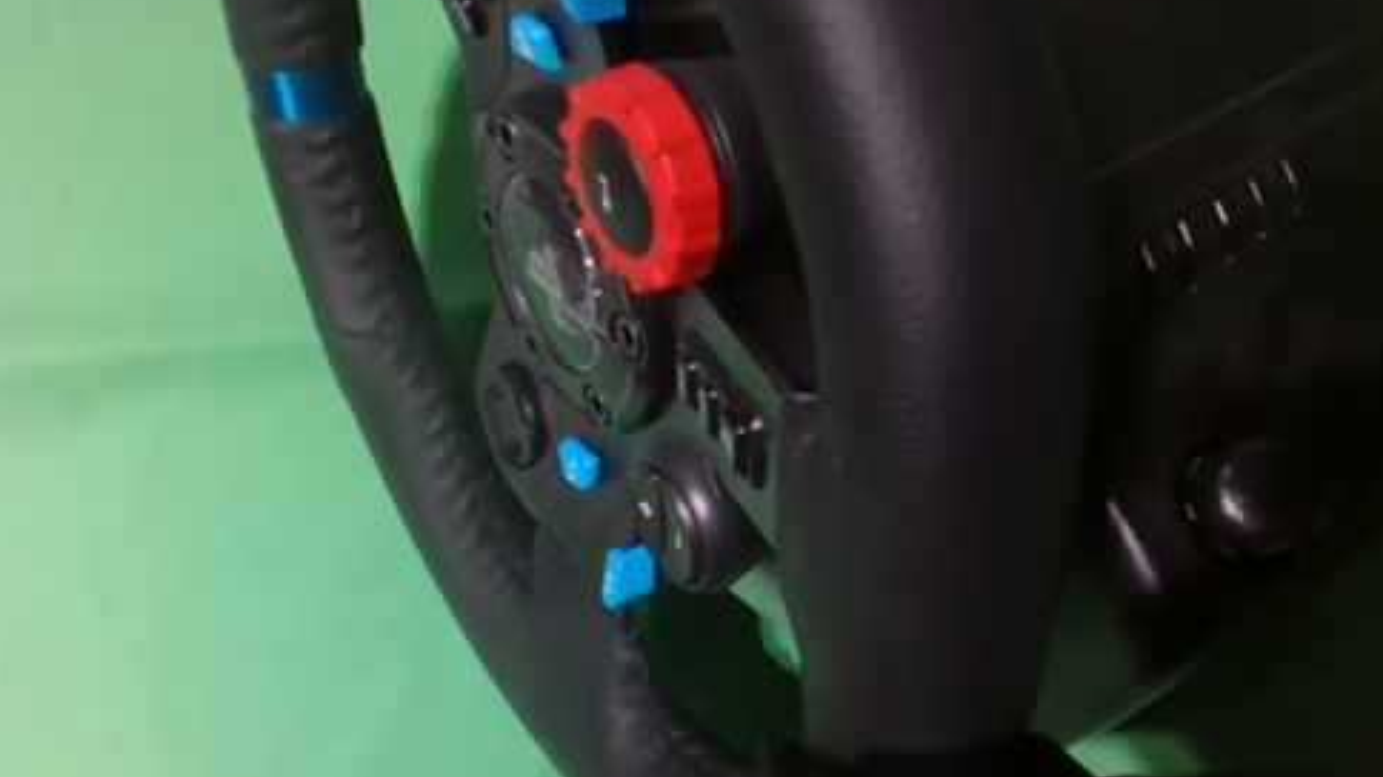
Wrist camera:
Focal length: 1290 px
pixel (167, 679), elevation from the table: 0 cm
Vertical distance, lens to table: 40 cm
